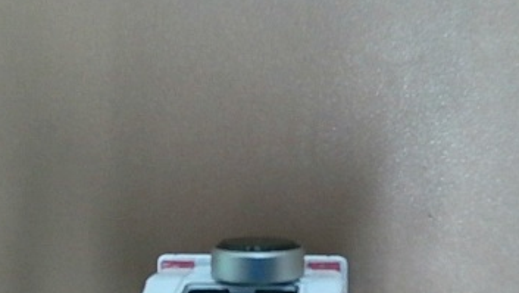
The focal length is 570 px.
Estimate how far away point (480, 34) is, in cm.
15.3
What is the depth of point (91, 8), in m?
0.155
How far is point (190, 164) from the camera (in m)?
0.159
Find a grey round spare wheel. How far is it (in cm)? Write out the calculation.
Pixel: (258, 261)
Endpoints: (212, 263), (303, 263)
Span in pixels = 303 - 212 = 91 px
Physical span ≈ 2.0 cm
Distance = focal length * physical span / span in pixels = 570 * 2.0 / 91 = 12.5 cm
